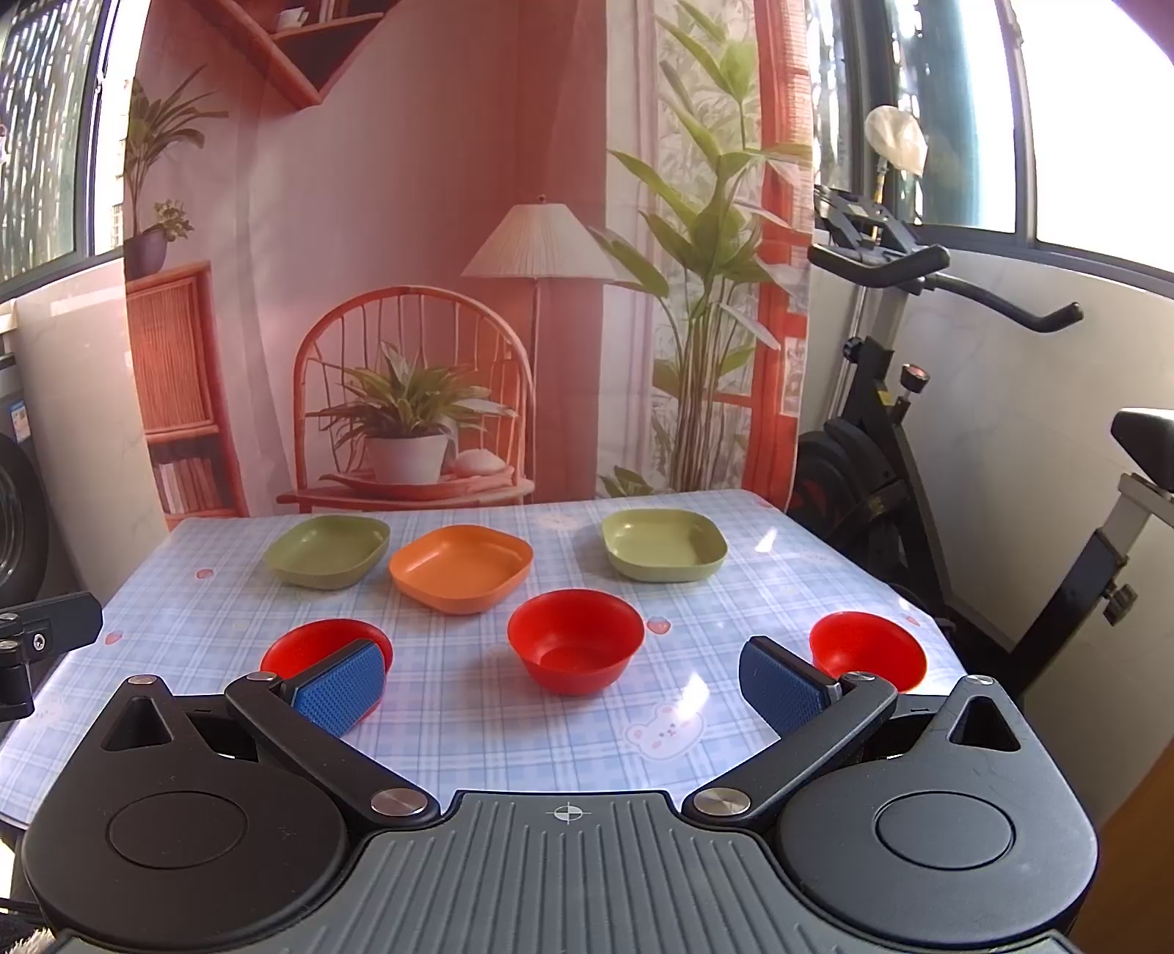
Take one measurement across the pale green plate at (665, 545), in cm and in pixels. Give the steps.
Actual span ≈ 15.4 cm
Edges: (604, 545), (728, 545)
Span in the image = 728 - 604 = 124 px
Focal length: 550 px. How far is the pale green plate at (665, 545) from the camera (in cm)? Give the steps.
Depth = focal length · actual span / span in the image = 550 · 15.4 / 124 = 68.3 cm
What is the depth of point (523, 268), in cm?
81.3
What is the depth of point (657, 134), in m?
0.737
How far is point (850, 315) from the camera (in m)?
1.224
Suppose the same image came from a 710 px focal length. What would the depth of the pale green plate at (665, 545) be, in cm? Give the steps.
Depth = focal length · actual span / span in the image = 710 · 15.4 / 124 = 88.2 cm
